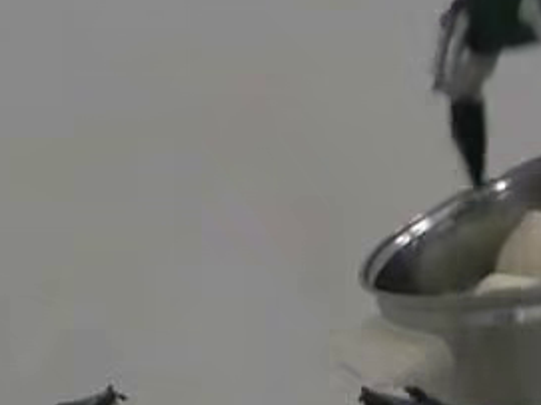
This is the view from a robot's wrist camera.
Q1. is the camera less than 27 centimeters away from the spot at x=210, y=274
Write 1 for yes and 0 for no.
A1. 0

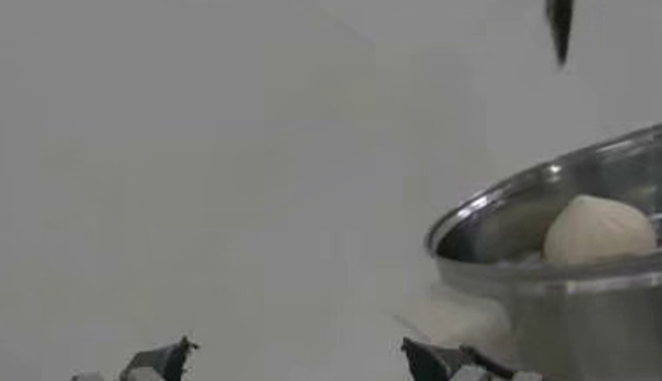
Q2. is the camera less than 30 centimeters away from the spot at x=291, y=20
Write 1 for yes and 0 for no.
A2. 0

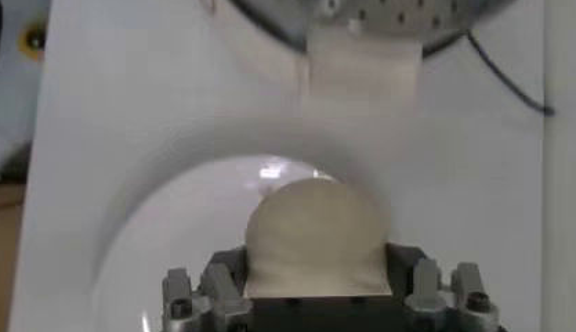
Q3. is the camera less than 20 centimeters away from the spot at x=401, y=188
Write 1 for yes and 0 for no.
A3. 0

